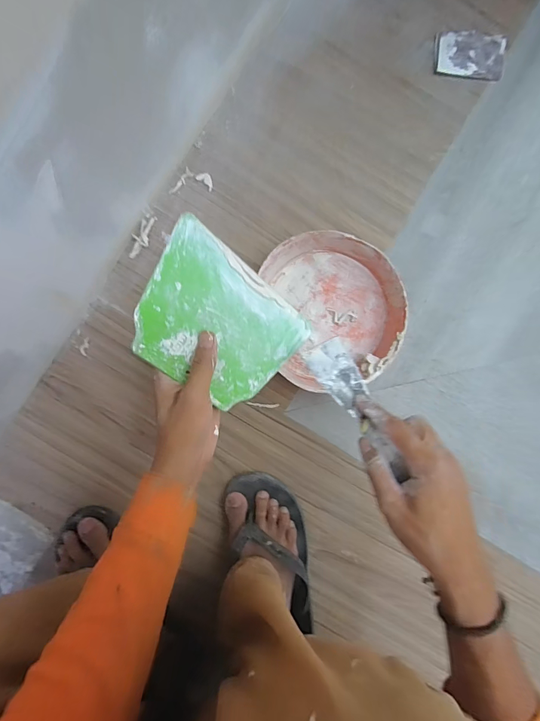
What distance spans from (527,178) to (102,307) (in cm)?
65.7

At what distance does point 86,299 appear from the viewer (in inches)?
19.75

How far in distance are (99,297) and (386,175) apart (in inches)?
17.90

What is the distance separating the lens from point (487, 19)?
549 mm

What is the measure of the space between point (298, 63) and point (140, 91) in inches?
11.68

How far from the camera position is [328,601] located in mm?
543

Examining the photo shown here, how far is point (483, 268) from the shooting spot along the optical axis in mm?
554

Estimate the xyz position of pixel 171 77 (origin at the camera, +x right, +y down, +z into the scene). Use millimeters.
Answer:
(-105, -301, 393)

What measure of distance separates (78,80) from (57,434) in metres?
0.42

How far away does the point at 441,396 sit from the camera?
54.4cm

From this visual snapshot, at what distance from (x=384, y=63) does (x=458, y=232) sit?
273mm

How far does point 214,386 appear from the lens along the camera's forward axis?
35.8cm

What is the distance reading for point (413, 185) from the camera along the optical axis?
1.805ft

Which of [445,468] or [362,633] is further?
[362,633]

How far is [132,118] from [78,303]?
0.763 feet

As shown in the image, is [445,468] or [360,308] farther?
[360,308]

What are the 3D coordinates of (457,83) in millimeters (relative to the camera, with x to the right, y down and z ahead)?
(279, -413, 551)

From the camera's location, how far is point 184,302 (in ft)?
1.11

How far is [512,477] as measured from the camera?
565 mm

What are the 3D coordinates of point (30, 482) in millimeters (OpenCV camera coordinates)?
(-332, 169, 512)

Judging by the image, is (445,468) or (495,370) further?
(495,370)
